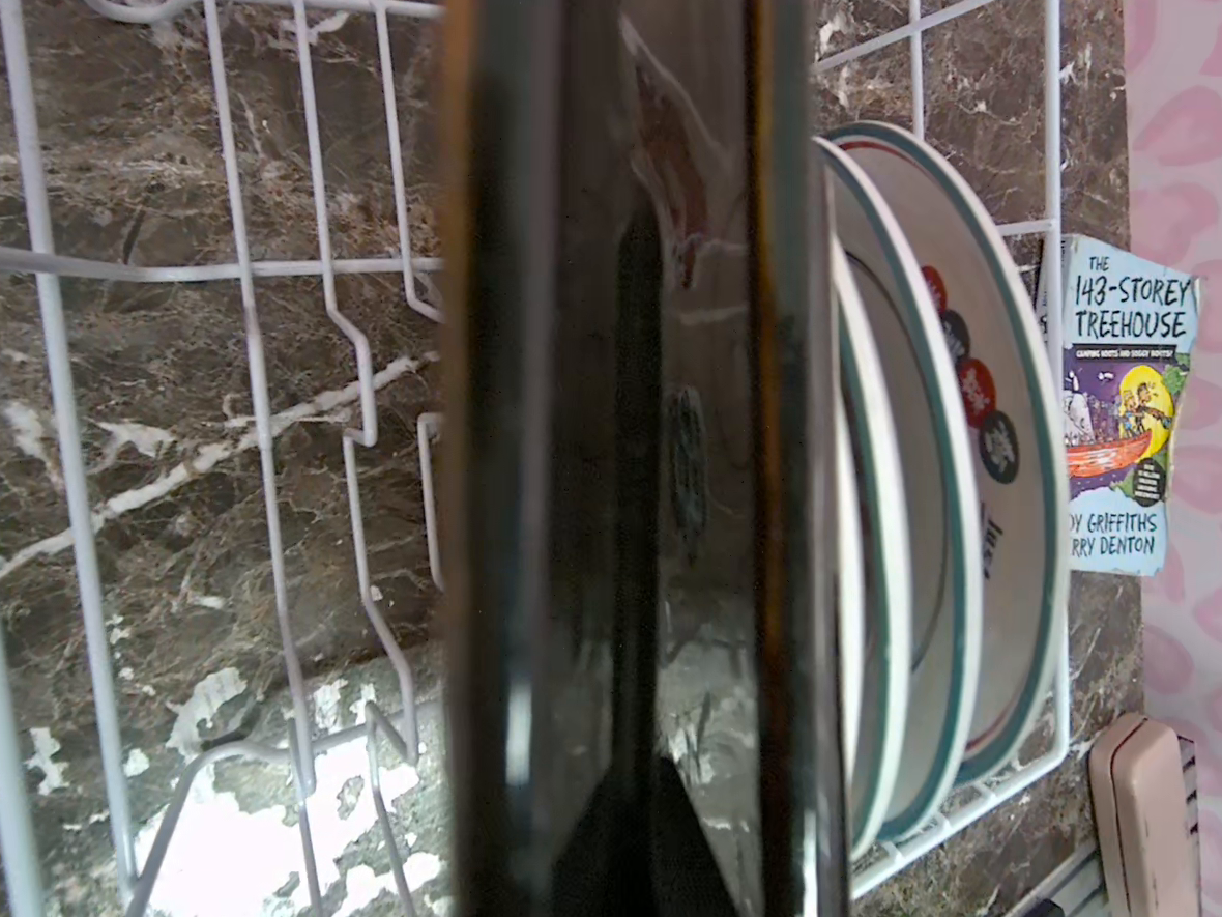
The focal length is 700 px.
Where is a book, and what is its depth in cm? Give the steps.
Location: (1128, 310)
Endpoints: (1090, 570), (1123, 251)
Span in pixels = sqrt((1123 - 1090)^2 + (570 - 251)^2) = 321 px
Actual span: about 19.8 cm
Depth = focal length * actual span / span in pixels = 700 * 19.8 / 321 = 43.2 cm
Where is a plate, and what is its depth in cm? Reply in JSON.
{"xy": [983, 310], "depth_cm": 15.9}
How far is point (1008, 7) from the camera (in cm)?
42.6
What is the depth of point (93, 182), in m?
0.216
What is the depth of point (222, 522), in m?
0.237
